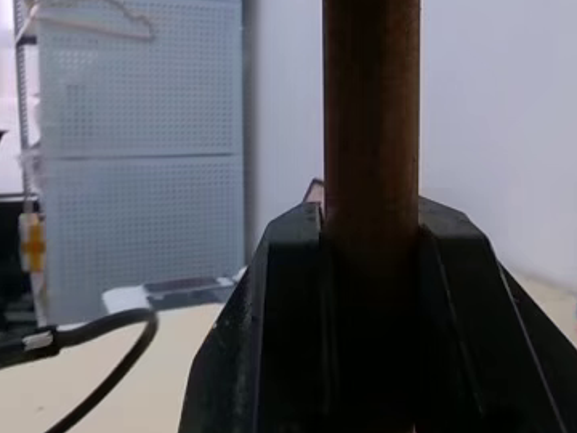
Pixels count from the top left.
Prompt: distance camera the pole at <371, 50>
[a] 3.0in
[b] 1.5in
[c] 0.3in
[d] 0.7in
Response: a

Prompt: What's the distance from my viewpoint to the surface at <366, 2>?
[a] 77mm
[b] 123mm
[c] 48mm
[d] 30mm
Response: a

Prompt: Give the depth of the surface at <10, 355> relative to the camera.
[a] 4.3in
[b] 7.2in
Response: b

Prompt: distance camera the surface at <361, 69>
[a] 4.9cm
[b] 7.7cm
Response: b

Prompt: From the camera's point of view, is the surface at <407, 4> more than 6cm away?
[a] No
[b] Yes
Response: b

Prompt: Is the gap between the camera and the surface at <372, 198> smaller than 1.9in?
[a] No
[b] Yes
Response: a

